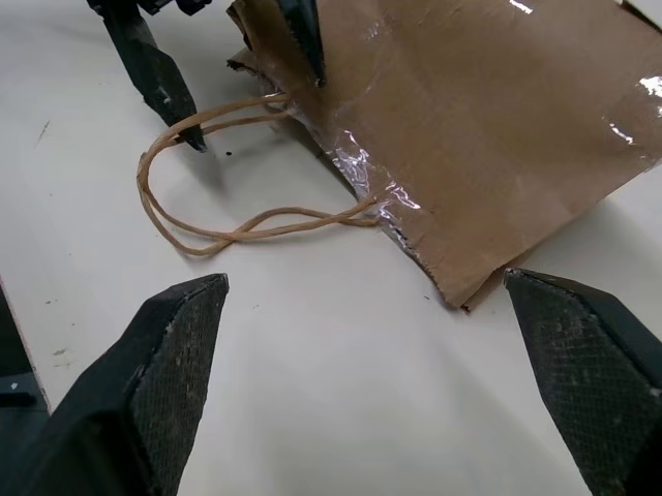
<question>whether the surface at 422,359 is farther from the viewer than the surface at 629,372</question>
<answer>yes</answer>
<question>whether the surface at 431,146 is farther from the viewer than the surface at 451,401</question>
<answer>yes</answer>
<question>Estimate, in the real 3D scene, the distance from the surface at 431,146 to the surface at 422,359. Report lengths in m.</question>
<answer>approximately 0.095 m</answer>
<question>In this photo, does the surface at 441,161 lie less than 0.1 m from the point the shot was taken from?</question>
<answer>no</answer>
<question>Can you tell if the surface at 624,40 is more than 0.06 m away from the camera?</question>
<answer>yes</answer>
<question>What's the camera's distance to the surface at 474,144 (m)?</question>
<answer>approximately 0.178 m</answer>
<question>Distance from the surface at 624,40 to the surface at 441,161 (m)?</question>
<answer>approximately 0.079 m</answer>
